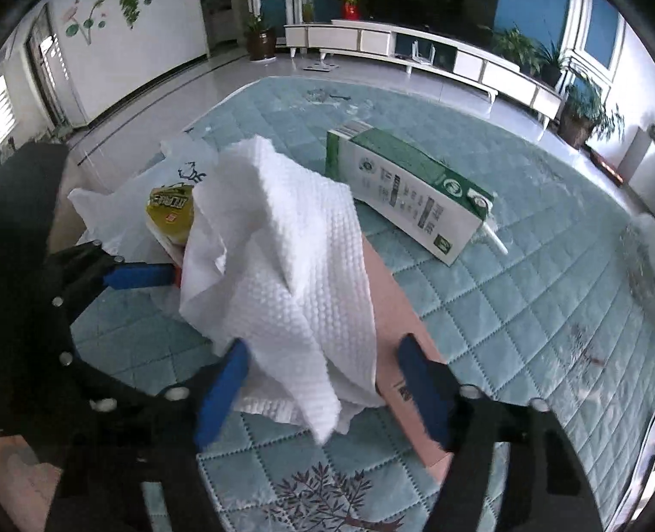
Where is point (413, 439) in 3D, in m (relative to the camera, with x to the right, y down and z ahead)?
(0.040, 0.079, 0.097)

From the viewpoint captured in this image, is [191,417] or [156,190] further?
[156,190]

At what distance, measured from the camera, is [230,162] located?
0.407ft

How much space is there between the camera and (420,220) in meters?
0.181

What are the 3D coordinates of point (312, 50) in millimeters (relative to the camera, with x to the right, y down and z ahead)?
(-147, -2229, 2039)

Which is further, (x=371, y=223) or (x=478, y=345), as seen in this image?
(x=371, y=223)

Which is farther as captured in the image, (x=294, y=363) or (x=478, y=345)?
(x=478, y=345)

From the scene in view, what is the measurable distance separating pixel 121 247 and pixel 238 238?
14.2 cm

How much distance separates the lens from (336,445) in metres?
0.125

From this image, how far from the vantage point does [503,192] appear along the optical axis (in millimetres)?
244

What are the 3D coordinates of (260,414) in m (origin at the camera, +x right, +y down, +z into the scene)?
(-0.039, 0.087, 0.133)

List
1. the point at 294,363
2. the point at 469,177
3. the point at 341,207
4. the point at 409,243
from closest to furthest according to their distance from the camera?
the point at 294,363, the point at 341,207, the point at 409,243, the point at 469,177

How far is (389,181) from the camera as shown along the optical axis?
7.03 inches

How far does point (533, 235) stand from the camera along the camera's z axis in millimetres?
211

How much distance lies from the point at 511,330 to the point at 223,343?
0.198m

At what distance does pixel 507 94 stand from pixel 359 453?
2.612 meters

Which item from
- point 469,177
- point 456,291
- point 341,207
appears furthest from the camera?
point 469,177

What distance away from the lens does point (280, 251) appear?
0.125 m

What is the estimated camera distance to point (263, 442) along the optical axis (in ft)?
0.407

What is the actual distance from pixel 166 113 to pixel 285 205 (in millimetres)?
2227

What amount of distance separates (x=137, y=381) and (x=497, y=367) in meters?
0.253

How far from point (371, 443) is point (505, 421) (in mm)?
88

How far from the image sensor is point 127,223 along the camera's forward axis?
0.608 ft
